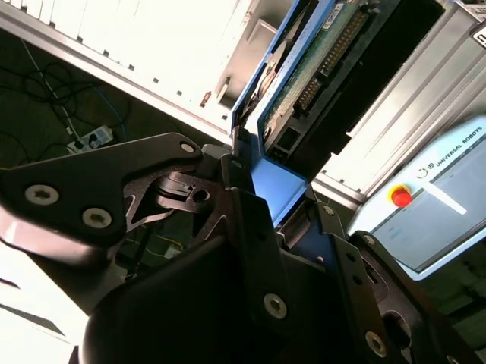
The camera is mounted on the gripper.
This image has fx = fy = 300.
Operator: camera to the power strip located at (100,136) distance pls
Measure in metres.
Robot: 1.396 m
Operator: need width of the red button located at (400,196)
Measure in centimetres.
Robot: 2.9 cm
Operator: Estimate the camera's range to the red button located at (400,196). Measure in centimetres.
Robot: 49.3 cm
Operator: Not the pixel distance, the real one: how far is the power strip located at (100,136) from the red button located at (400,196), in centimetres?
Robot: 131.1 cm
